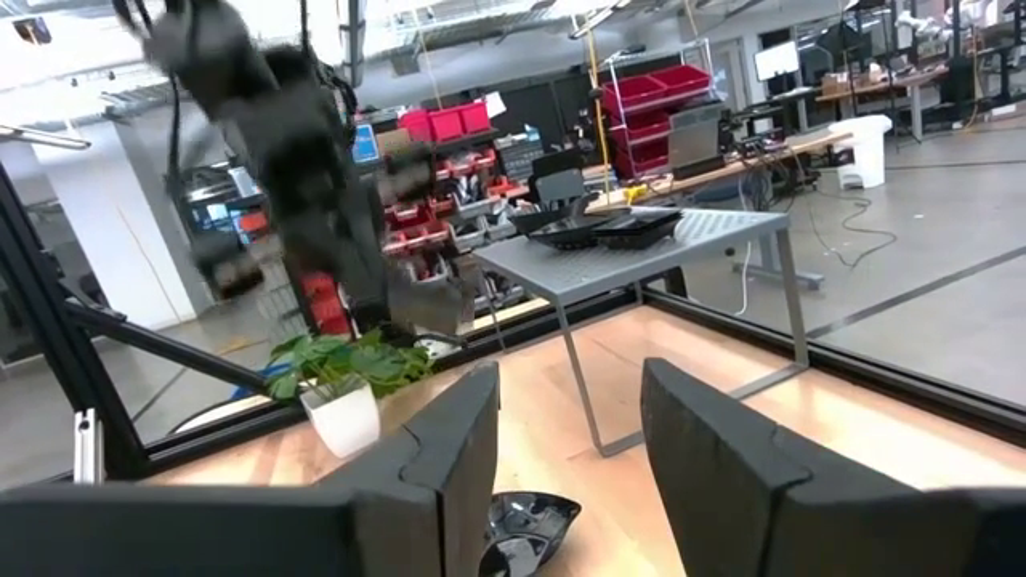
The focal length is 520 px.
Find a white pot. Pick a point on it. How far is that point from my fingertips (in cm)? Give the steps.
Where the fingertips would meet: at (565, 380), depth: about 10.9 cm
White pot: at (343, 417), depth: about 53.8 cm
Forward = object depth - fingertip depth = 53.8 - 10.9 = 42.9 cm
Right of the fingertips: about -18.8 cm
Down from the fingertips: about 11.1 cm
Distance = sqrt(forward^2 + right^2 + down^2) = sqrt(42.9^2 + (-18.8)^2 + 11.1^2) = 48.1 cm
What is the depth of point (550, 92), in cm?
410.4
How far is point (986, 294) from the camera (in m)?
2.233
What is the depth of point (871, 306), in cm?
237.6
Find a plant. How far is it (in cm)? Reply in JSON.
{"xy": [332, 363], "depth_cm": 54.3}
